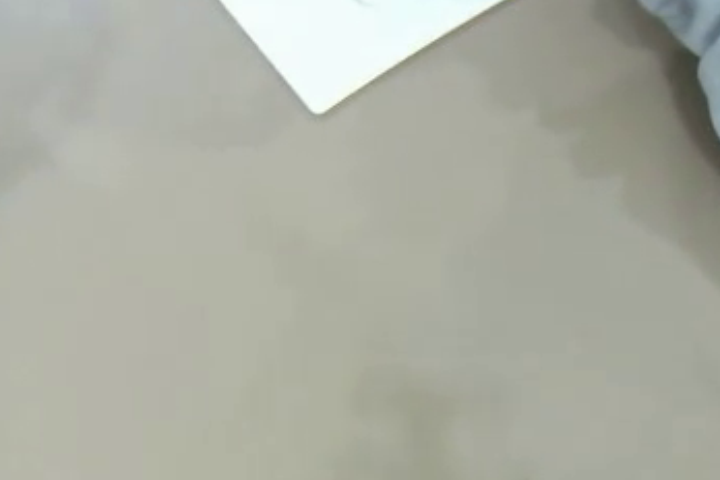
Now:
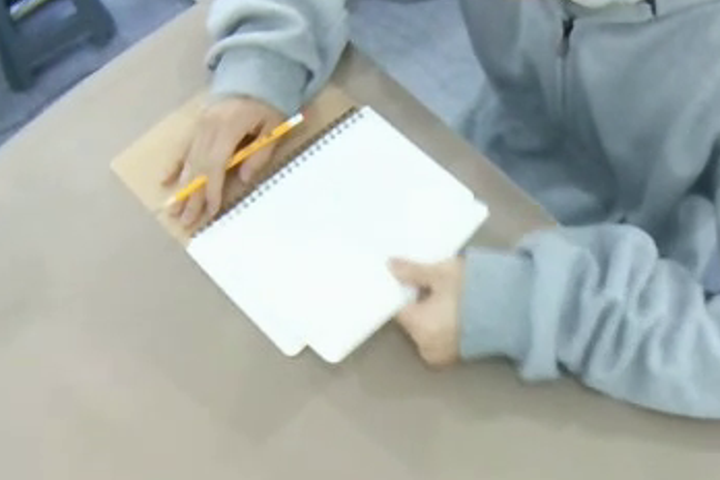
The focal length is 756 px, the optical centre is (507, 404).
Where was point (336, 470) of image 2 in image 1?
[355, 263]
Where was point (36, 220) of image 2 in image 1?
out of view
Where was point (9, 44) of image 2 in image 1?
out of view
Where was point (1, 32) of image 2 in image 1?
out of view
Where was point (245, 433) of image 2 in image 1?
[246, 206]
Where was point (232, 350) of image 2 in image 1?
[246, 105]
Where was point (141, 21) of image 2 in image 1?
out of view
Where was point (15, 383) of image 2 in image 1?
out of view
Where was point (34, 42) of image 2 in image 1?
out of view
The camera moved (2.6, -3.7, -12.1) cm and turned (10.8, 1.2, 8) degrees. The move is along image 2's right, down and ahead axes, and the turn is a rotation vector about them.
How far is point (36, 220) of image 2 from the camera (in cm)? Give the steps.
Match in image 1: out of view, so can't triangulate
Depth ~ 59.7 cm
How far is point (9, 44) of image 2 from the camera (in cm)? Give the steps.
Match in image 1: out of view, so can't triangulate
Depth ~ 148.7 cm
